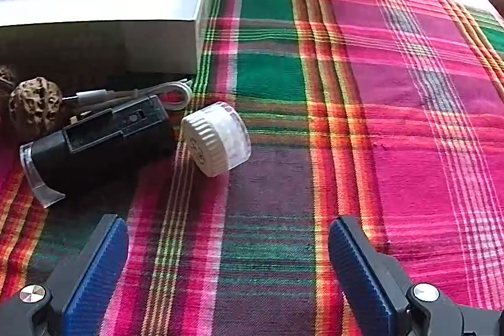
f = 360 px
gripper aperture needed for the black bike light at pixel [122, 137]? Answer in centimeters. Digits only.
3
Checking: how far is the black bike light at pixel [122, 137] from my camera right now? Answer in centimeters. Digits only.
14
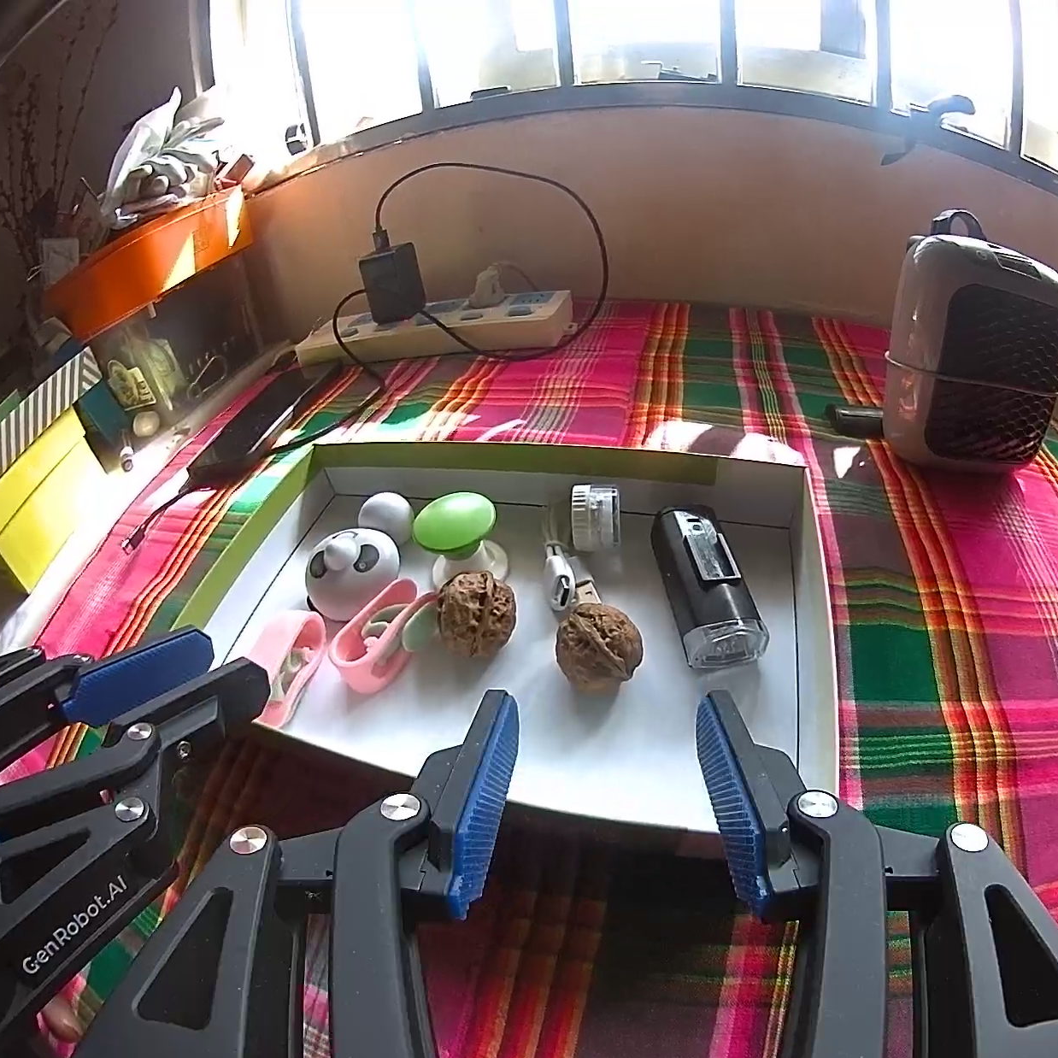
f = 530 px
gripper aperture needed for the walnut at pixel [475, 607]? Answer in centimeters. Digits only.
3
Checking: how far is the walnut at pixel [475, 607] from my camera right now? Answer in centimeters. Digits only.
17
